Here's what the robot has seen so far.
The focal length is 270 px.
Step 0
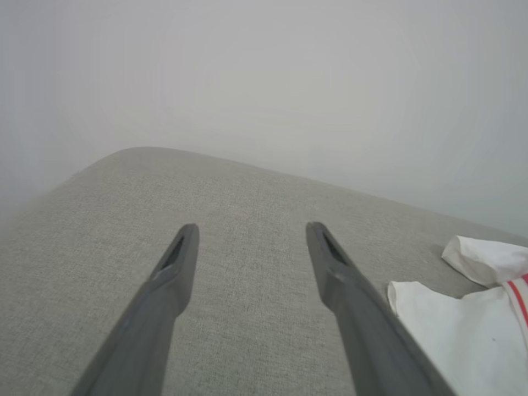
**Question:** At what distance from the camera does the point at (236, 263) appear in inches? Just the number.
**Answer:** 9.9

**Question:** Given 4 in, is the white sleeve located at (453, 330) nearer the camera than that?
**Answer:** No

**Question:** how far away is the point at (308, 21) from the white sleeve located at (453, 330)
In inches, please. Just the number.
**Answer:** 19.0

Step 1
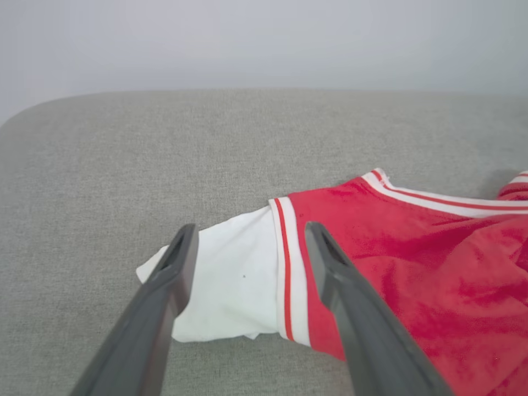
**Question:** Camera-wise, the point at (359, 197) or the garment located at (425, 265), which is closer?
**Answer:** garment located at (425, 265)

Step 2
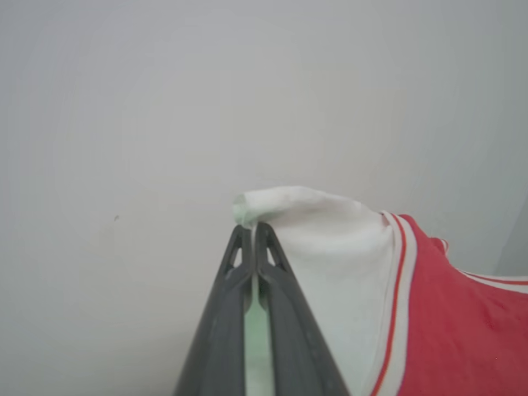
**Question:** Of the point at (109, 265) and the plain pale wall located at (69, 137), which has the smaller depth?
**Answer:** plain pale wall located at (69, 137)

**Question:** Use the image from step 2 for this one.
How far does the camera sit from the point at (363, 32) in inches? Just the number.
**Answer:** 15.4

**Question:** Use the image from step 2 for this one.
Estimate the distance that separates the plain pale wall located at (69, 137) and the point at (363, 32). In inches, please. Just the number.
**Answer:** 16.9

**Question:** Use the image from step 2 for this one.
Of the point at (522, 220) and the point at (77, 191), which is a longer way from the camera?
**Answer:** point at (522, 220)

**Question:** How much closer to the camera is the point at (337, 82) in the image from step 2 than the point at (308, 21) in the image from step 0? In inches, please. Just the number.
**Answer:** 2.4

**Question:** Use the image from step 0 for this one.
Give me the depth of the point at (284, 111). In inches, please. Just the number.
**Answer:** 21.4

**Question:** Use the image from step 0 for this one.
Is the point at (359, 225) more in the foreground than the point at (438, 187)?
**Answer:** Yes

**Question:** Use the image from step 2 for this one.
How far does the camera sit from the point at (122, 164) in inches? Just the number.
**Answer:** 13.3

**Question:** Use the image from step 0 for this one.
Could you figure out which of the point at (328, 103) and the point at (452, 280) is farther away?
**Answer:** point at (328, 103)

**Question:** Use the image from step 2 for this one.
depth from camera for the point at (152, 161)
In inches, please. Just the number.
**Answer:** 13.7

